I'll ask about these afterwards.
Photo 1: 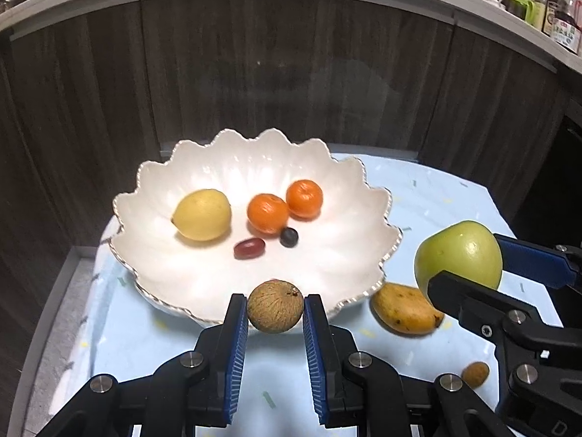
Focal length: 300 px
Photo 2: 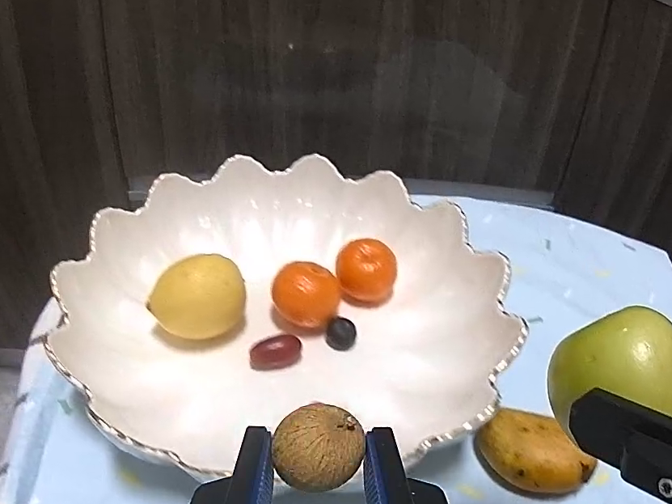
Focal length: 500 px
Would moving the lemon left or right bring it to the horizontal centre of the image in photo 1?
right
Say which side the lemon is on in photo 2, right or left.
left
